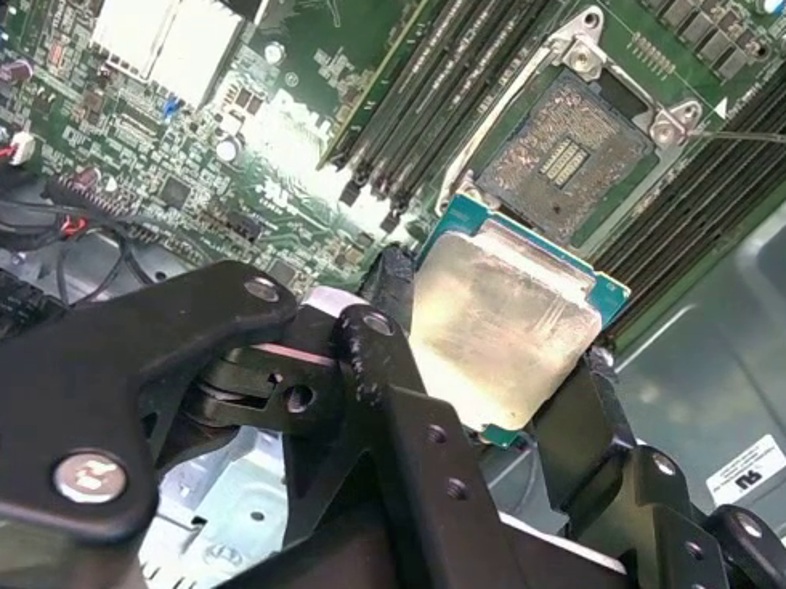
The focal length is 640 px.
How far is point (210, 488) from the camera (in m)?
0.28
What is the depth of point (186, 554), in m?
0.30
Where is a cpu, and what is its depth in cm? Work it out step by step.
Location: (515, 310)
Edge pixels: (414, 276), (569, 369)
Size in pixels = √((569 - 414)² + (369 - 276)²) = 181 px
Physical size ≈ 4.2 cm
Depth = focal length × physical size / size in pixels = 640 × 4.2 / 181 = 14.9 cm
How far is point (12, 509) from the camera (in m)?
0.05
